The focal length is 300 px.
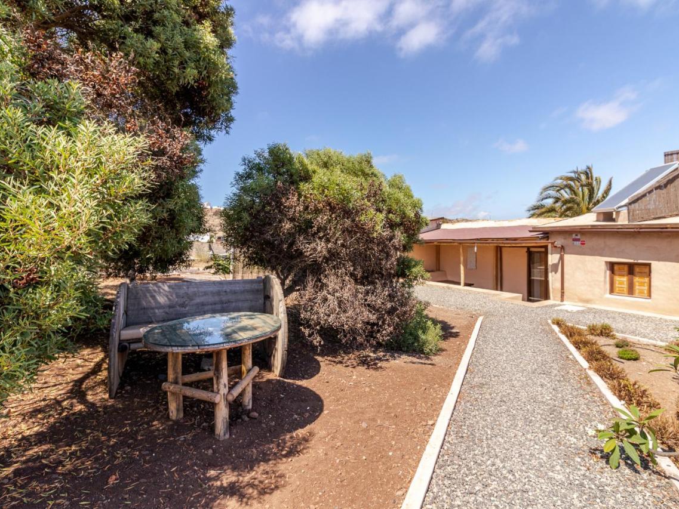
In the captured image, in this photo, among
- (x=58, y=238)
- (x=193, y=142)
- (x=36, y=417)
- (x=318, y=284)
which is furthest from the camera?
(x=318, y=284)

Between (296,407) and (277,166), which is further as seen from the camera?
(277,166)

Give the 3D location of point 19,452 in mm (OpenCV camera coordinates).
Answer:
(-2689, 1668, 2635)

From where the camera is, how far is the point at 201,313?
181 inches

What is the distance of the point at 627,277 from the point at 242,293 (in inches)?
480

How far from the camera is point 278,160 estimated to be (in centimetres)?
600

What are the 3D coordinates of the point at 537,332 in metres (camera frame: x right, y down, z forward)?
(4.91, 1.93, 7.35)

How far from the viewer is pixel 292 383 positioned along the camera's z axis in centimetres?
420

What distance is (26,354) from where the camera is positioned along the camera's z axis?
2040 mm

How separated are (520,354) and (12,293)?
7.02 m

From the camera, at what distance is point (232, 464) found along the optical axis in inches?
106

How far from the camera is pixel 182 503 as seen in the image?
7.38ft

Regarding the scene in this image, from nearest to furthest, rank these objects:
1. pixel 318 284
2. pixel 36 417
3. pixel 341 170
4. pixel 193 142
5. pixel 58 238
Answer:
pixel 58 238, pixel 36 417, pixel 193 142, pixel 318 284, pixel 341 170

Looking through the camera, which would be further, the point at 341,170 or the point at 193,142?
the point at 341,170

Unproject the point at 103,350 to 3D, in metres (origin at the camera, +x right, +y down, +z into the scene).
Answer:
(-3.60, 1.46, 4.73)

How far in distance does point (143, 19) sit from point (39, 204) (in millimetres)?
3628

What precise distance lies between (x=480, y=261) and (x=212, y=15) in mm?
15222

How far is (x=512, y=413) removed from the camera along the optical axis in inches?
145

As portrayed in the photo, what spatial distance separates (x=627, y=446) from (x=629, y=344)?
5359 mm

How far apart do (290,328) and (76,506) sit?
4.20m

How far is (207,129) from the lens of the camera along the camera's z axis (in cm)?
531

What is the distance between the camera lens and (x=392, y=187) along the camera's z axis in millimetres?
6900

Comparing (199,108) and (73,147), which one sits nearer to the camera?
(73,147)
